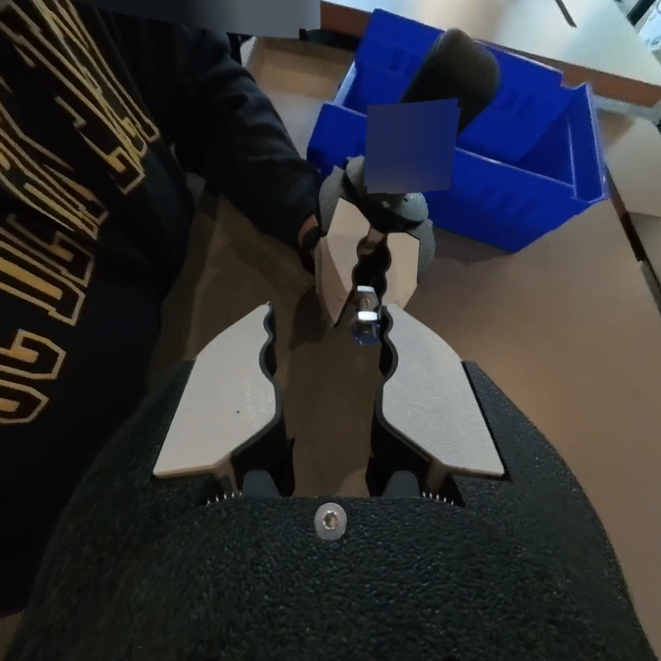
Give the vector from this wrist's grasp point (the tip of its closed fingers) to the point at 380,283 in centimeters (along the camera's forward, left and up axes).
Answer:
(4.1, -3.4, 2.0)

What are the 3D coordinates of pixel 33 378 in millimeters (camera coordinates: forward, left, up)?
(145, 155, -25)

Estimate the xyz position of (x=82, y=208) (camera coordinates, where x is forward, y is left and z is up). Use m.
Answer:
(0.180, 0.161, 0.079)

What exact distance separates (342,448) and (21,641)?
219 mm

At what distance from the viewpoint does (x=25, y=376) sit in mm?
142

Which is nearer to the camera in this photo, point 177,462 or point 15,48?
point 177,462

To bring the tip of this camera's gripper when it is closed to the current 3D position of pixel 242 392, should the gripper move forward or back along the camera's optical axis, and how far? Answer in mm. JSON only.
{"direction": "back", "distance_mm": 63}

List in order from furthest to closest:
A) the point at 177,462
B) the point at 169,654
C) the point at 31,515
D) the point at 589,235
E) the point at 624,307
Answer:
1. the point at 589,235
2. the point at 624,307
3. the point at 31,515
4. the point at 177,462
5. the point at 169,654

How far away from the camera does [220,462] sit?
62 mm

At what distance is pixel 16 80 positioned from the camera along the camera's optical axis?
147 mm

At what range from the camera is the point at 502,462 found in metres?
0.061

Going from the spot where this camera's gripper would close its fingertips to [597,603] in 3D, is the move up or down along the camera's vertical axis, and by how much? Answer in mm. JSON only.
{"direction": "down", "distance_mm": 52}

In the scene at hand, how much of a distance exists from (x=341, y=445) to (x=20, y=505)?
0.205 m

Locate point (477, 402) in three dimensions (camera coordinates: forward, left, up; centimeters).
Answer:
(7.6, -4.0, -2.0)

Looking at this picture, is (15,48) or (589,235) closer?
(15,48)

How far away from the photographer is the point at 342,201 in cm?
19.4

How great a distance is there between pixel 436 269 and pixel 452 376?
0.279 meters

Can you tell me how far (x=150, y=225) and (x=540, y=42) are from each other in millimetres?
736

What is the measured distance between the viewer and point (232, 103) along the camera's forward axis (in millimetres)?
280

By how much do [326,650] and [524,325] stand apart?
14.37 inches

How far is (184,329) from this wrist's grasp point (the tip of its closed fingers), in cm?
18.3

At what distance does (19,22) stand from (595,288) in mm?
556

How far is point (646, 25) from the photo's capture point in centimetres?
227.0

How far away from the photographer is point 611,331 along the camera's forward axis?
1.098ft

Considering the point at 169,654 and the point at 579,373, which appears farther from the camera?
the point at 579,373

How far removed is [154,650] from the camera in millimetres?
36

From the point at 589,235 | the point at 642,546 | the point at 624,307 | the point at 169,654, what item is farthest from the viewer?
the point at 589,235
